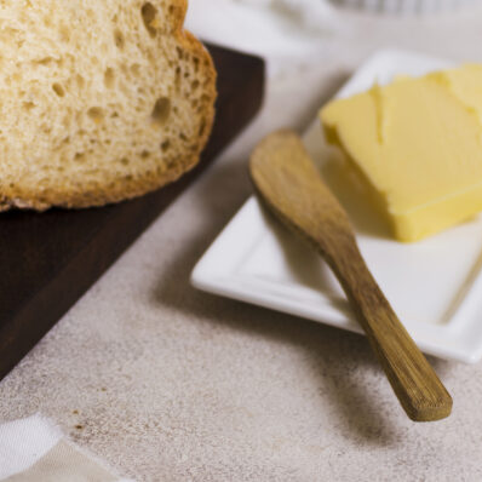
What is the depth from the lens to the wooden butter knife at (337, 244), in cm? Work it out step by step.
Edge pixels: (262, 140), (437, 421)
Real span across the line of sight ~ 9.7 cm
Apparent span = sqrt((437 - 262)**2 + (421 - 140)**2) = 331 px
Focal length ~ 2740 px
Distance = focal length * real span / apparent span = 2740 * 9.7 / 331 = 80.3 cm
